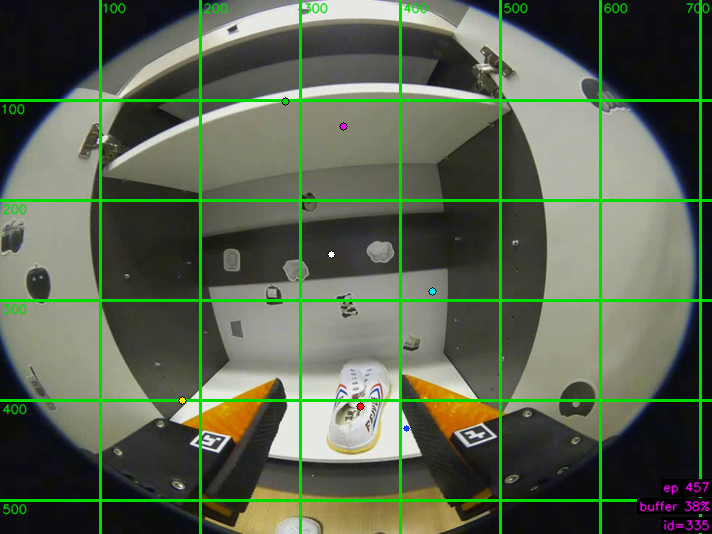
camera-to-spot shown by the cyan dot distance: 46.3 cm.
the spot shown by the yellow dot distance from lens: 28.0 cm.
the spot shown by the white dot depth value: 44.6 cm.
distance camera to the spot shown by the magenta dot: 23.5 cm.
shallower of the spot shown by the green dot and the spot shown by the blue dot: The spot shown by the green dot.
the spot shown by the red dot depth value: 27.3 cm.
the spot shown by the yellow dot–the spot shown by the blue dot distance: 39.1 cm.
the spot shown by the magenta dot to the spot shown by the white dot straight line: 26.7 cm.
